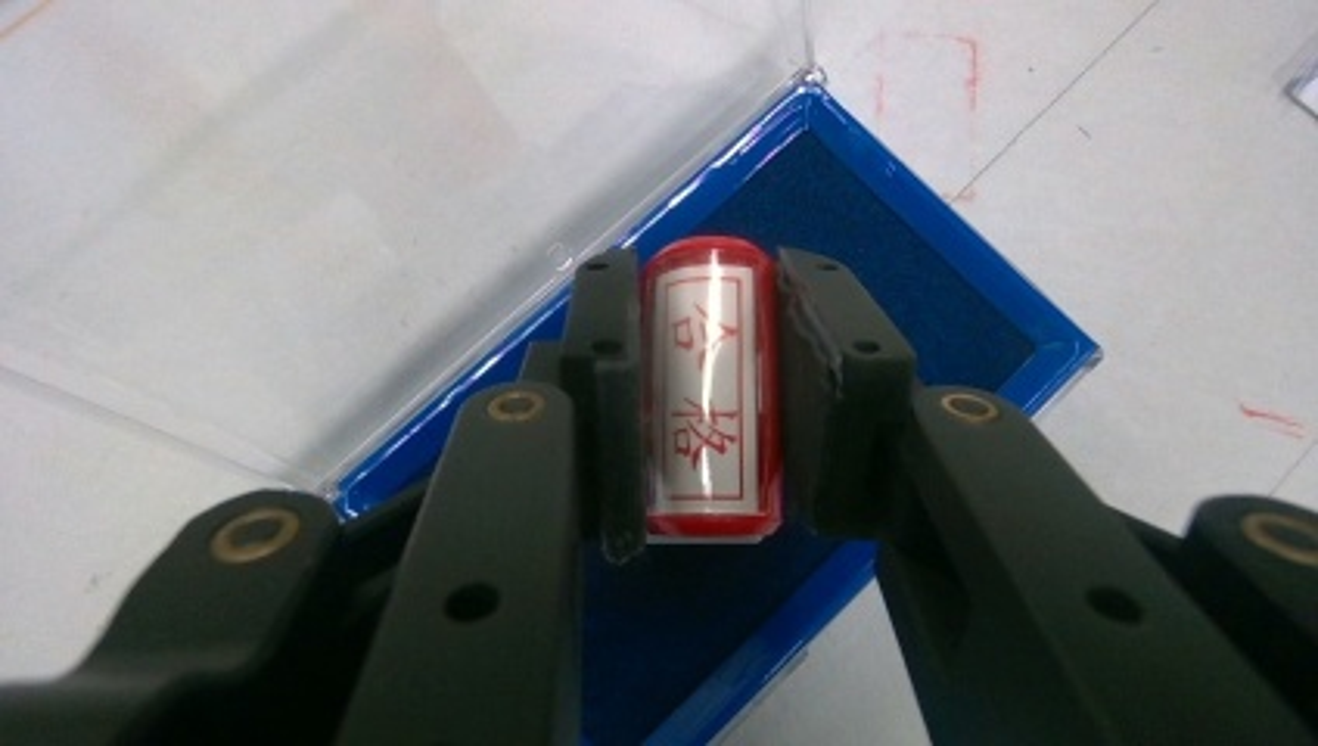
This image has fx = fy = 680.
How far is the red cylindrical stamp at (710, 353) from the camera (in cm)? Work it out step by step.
True size ≈ 4.7 cm
Edges: (709, 237), (714, 539)
Apparent size = √((714 − 709)² + (539 − 237)²) = 302 px
Distance from the camera = focal length × true size / apparent size = 680 × 4.7 / 302 = 10.6 cm
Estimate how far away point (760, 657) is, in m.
0.12
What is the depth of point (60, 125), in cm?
16.2
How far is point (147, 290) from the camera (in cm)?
15.5
